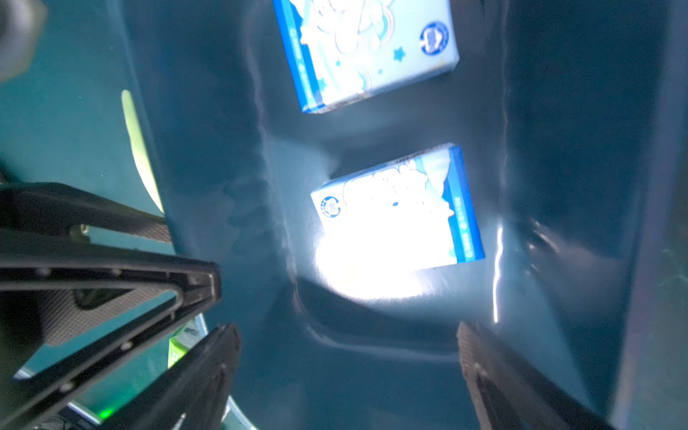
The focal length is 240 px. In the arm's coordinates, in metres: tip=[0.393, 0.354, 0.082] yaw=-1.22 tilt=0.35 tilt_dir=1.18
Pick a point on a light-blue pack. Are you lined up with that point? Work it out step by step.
Light-blue pack: pixel (359, 47)
Going straight down, the gripper lands at: (377, 269)
Error right in the picture ≈ -0.007 m
Error up in the picture ≈ 0.111 m
Picture right, in the arm's axes = (cos(yaw), sin(yaw)) = (cos(-1.22), sin(-1.22)) = (0.344, -0.939)
Picture up, in the arm's axes = (-sin(yaw), cos(yaw)) = (0.939, 0.344)
Move = error right × picture right + error up × picture up = -0.007 × (0.344, -0.939) + 0.111 × (0.939, 0.344) = (0.102, 0.045) m
Target = tip + move = (0.393, 0.354) + (0.102, 0.045) = (0.495, 0.399) m
Length of the move = √(0.102² + 0.045²) = 0.111 m
Lined up (within 0.02 m)? 0.111 ≥ 0.02, so no
